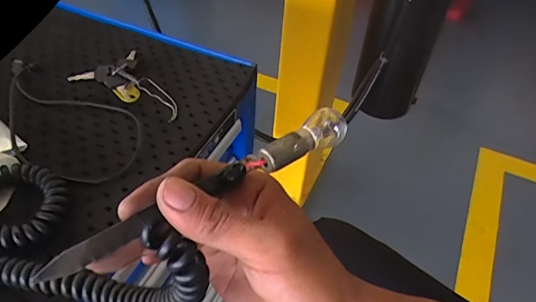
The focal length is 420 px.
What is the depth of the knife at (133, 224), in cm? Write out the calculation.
Edge pixels: (33, 281), (248, 166)
Physical size across the line of sight ≈ 12.6 cm
Size in pixels = √((248 − 33)² + (281 − 166)²) = 244 px
Distance from the camera = focal length × physical size ÷ size in pixels = 420 × 12.6 ÷ 244 = 21.7 cm
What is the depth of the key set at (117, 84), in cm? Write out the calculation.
Edge pixels: (67, 76), (175, 119)
Physical size across the line of sight ≈ 12.6 cm
Size in pixels = √((175 − 67)² + (119 − 76)²) = 116 px
Distance from the camera = focal length × physical size ÷ size in pixels = 420 × 12.6 ÷ 116 = 45.6 cm
